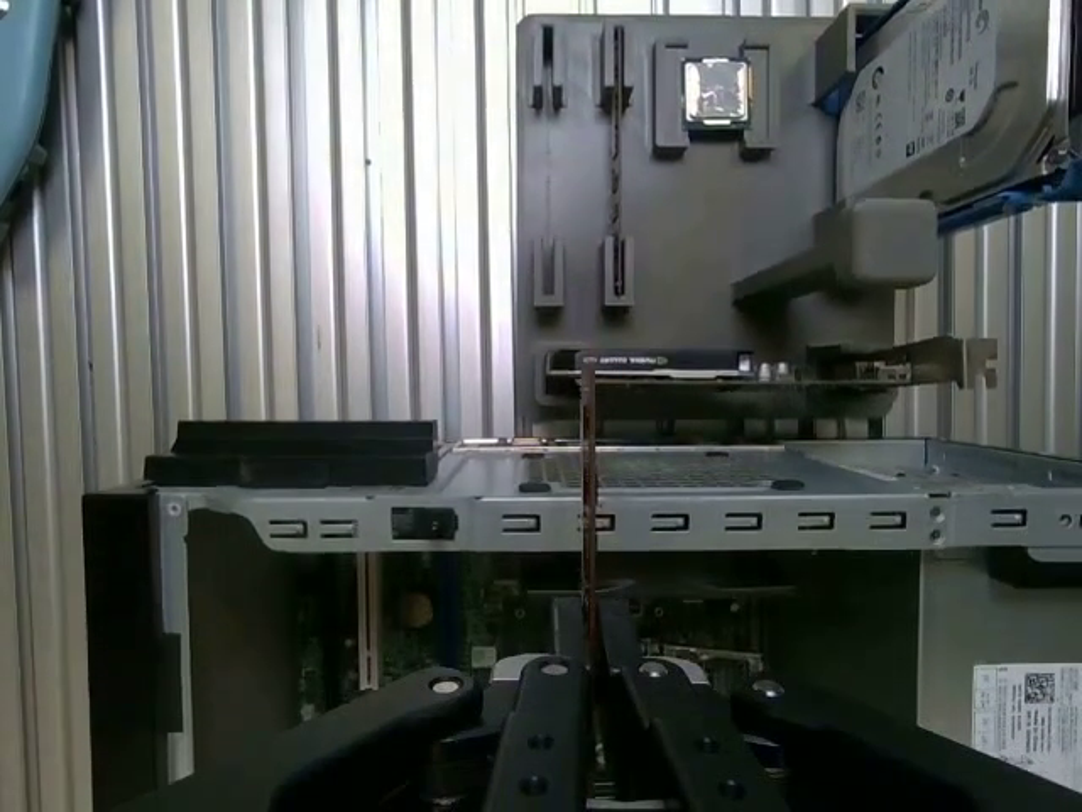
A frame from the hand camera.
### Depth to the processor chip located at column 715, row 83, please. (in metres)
0.342

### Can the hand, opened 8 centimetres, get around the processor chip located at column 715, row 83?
Yes.

